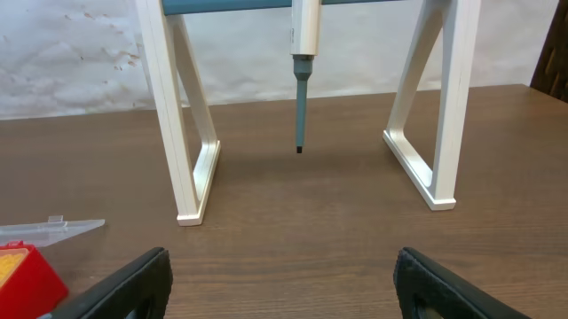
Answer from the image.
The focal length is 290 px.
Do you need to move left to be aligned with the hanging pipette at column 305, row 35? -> No
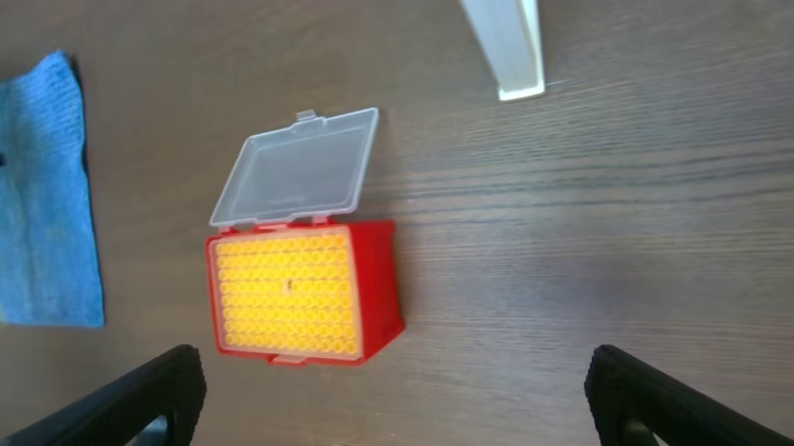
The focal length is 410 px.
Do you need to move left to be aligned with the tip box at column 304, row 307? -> Yes
